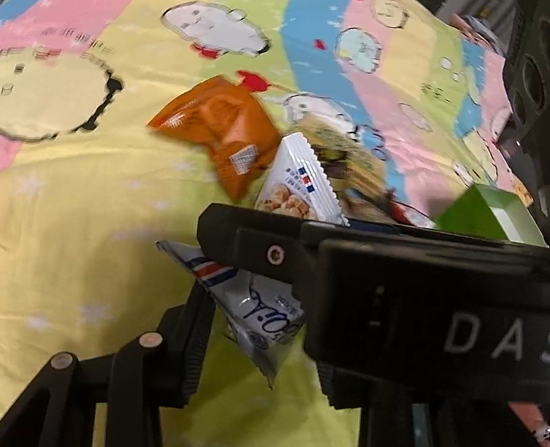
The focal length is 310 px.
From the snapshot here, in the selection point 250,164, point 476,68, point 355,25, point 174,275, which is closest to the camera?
point 174,275

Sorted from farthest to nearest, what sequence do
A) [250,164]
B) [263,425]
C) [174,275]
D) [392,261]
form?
[250,164]
[174,275]
[263,425]
[392,261]

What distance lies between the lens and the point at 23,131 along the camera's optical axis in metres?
0.147

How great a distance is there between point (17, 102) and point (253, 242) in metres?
0.222

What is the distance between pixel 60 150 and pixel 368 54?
570 mm

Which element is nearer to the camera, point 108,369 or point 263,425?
point 108,369

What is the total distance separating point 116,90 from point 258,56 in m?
0.211

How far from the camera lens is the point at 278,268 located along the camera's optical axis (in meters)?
0.070

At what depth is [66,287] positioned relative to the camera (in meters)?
0.125

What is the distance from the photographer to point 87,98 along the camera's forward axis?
0.191 meters

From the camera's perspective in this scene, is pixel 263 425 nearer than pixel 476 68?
Yes

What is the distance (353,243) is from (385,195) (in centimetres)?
24.1

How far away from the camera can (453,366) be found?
3.2 cm

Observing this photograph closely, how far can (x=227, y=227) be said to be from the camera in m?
0.082

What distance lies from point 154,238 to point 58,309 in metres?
0.069

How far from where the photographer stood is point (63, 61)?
0.196 metres

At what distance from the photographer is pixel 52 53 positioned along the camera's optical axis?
193mm

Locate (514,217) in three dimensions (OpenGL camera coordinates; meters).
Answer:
(0.364, 0.003, -0.358)

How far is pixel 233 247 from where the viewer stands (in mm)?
79

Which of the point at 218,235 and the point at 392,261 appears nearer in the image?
the point at 392,261

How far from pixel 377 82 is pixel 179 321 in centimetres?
56.7

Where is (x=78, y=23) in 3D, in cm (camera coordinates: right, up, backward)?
(-22.0, 22.2, -23.4)

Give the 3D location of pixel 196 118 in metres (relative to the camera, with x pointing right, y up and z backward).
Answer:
(-0.050, 0.066, -0.182)
